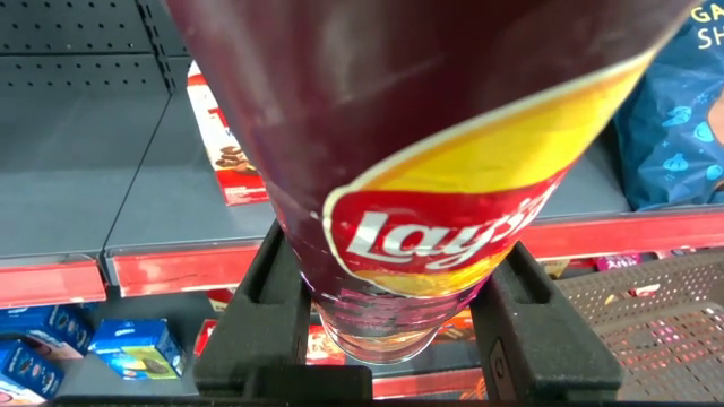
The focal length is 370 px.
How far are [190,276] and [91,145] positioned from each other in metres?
0.23

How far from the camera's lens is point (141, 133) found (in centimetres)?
46.1

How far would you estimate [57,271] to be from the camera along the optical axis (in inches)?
13.47

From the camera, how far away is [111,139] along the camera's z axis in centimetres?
45.2

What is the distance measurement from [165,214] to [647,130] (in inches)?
19.68

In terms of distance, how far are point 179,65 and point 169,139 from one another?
0.13 metres

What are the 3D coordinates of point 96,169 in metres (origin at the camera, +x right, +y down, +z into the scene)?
(-0.302, -0.039, 0.421)

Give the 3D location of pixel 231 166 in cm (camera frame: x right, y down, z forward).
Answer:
(-12.2, -3.4, 34.9)

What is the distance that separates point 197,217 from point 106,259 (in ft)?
0.28

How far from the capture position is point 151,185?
0.41 metres

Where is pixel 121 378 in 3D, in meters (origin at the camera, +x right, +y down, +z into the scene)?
(-0.429, 0.315, 0.659)

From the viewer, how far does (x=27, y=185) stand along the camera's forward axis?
1.322 ft

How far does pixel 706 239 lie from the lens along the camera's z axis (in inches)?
15.90

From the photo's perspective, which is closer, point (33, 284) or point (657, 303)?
point (33, 284)

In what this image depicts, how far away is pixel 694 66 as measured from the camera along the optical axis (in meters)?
0.36

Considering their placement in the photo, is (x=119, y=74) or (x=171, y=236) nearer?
(x=171, y=236)

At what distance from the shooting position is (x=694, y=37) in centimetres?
36.8

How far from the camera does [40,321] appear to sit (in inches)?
23.48

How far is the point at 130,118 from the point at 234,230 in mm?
248

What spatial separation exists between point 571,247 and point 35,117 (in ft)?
2.22
